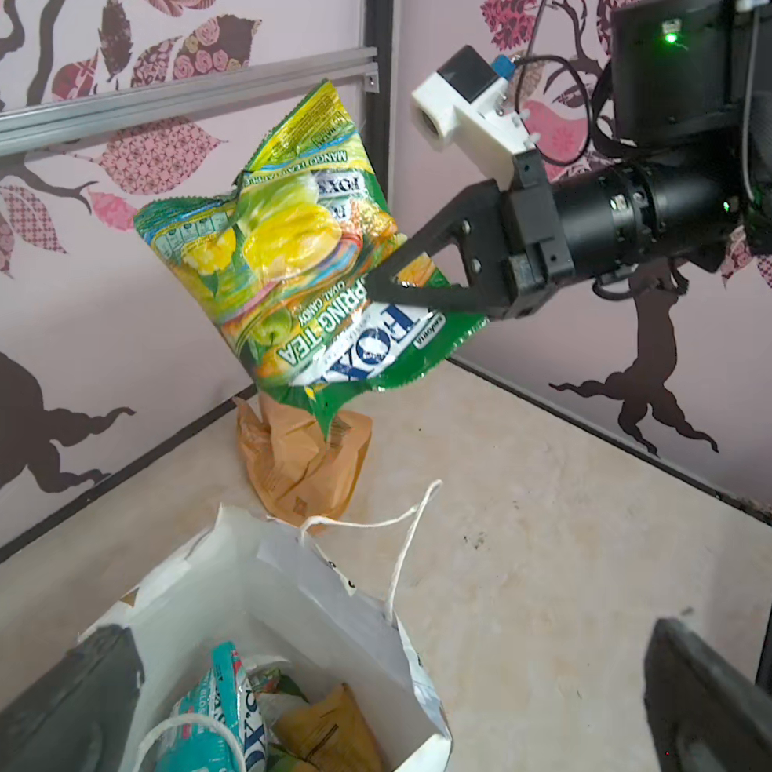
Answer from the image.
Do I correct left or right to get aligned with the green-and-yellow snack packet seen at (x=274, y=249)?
left
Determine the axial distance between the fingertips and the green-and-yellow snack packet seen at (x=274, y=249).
approx. 20.9 centimetres
